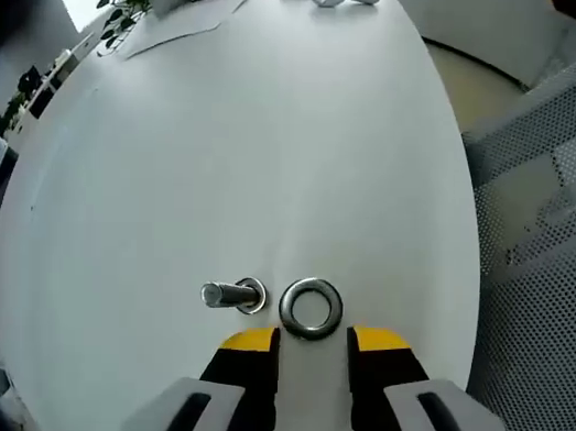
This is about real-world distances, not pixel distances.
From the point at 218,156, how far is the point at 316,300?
0.126 meters

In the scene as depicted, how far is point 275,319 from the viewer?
0.416 feet

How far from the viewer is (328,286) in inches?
4.99

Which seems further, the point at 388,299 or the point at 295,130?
the point at 295,130

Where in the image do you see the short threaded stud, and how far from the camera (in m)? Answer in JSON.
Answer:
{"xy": [231, 296], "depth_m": 0.085}

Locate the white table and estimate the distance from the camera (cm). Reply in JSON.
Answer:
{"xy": [273, 134], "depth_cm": 17.3}

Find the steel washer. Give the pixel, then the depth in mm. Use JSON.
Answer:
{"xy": [311, 309], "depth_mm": 127}

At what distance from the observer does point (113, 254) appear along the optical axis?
15.5 cm

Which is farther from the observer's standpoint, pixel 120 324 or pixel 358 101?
pixel 358 101

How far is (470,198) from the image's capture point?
13.7cm

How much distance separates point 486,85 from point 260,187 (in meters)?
2.237

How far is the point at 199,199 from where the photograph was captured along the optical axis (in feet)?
0.526

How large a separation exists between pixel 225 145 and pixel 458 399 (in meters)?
0.201

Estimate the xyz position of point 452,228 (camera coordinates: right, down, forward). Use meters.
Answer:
(0.113, 0.008, 0.132)

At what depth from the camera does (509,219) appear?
0.127 m

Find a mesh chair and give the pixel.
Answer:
(560, 234)

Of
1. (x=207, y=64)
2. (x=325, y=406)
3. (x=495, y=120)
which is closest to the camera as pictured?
(x=325, y=406)

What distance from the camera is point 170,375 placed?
0.118 m

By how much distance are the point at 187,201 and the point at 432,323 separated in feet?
0.613

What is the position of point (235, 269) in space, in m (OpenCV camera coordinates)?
(-0.033, 0.033, 0.140)

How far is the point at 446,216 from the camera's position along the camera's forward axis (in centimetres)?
13.6
